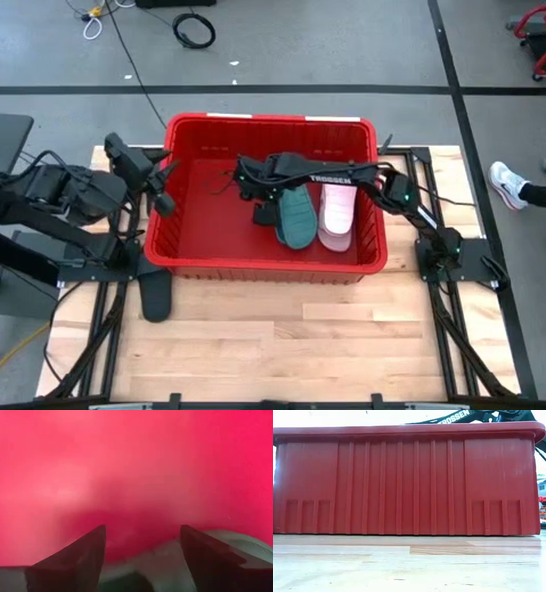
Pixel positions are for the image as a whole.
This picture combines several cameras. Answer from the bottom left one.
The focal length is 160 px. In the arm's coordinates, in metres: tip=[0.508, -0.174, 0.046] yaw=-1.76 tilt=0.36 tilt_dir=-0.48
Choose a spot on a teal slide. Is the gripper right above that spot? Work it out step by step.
Teal slide: at (245, 544)
Where the gripper would land: (137, 521)
Gap right in the image ≈ 0.100 m
Gap up in the image ≈ -0.022 m
Image right, in the arm's axes = (cos(yaw), sin(yaw)) = (cos(-1.76), sin(-1.76)) = (-0.188, -0.982)
Image up, in the arm's axes = (-sin(yaw), cos(yaw)) = (0.982, -0.188)
Move = gap right × image right + gap up × image up = 0.100 × (-0.188, -0.982) + (-0.022) × (0.982, -0.188) = (-0.040, -0.094) m
New position = tip + move = (0.508, -0.174) + (-0.040, -0.094) = (0.468, -0.268) m
Distance to move = √((-0.040)² + (-0.094)²) = 0.102 m
Lined up (within 0.02 m)? 0.102 ≥ 0.02, so no
